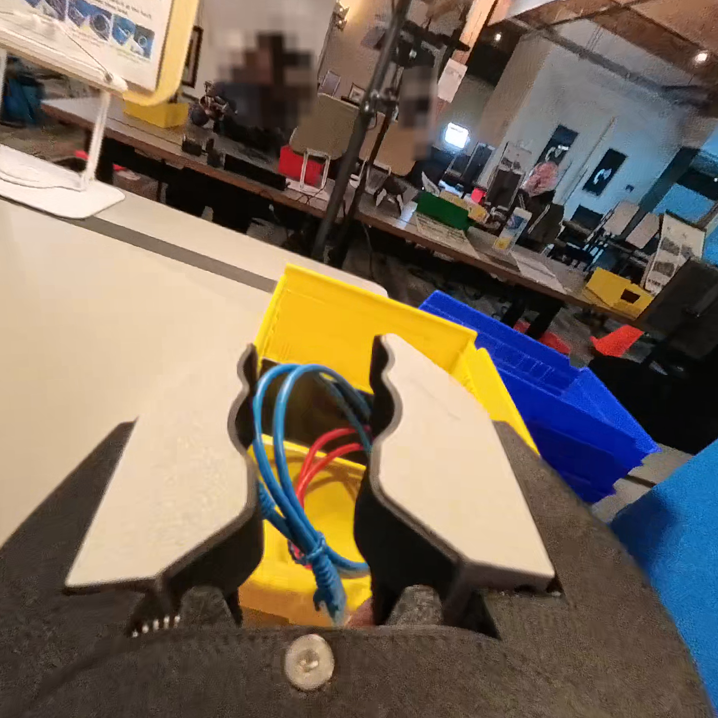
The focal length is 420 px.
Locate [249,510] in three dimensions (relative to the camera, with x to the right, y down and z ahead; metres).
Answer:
(-0.020, 0.026, 0.070)

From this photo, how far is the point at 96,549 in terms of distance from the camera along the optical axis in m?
0.062

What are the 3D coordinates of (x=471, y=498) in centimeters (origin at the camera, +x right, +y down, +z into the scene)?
(1.9, 2.5, 7.7)

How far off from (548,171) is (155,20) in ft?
12.642

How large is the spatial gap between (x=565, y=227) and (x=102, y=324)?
17.765 feet

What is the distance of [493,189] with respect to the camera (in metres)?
3.693

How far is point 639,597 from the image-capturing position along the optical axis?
0.209 feet

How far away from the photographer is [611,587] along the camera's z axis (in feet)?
0.212

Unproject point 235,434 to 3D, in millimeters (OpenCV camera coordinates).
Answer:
(-27, 16, 87)

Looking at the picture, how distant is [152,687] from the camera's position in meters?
0.044

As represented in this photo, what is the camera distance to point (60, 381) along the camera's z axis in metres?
0.310

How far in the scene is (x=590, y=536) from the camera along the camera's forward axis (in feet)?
0.237

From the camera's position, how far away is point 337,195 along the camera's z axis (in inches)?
29.50

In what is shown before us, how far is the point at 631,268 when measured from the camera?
15.742 feet
